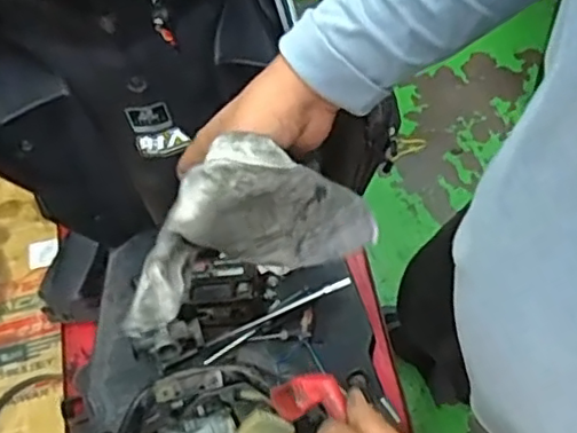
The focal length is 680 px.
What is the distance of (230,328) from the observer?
102.0cm

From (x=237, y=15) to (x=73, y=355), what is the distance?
0.837 metres

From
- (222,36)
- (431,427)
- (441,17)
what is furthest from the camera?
(431,427)

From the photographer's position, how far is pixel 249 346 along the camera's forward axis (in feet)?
3.343

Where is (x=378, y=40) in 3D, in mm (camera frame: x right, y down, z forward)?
(61, -118, 457)

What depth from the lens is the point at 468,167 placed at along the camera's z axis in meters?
1.576

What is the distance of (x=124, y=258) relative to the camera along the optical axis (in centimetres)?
116.6

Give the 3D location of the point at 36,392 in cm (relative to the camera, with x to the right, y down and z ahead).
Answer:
(-51.0, 36.2, 146.9)

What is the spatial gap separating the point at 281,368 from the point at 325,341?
2.93 inches

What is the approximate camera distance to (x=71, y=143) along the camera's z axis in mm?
963

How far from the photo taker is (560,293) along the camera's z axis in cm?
27.6

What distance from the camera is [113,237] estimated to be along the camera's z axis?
1152 millimetres

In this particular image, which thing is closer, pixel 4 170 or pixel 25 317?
pixel 4 170

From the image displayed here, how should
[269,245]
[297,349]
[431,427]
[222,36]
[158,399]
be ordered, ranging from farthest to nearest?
[431,427] > [297,349] > [222,36] > [158,399] > [269,245]

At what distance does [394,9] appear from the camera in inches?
17.46

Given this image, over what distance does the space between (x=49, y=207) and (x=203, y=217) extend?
24.25 inches

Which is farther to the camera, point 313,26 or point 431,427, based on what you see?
point 431,427

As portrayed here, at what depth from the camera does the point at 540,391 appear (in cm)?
30.7

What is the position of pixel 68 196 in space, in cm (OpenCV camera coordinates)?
(-31.0, -2.7, 103.0)

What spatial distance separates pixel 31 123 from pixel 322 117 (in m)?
0.523

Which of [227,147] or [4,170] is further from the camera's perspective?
[4,170]

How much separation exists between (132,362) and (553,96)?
0.873 m

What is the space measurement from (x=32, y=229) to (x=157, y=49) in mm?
967
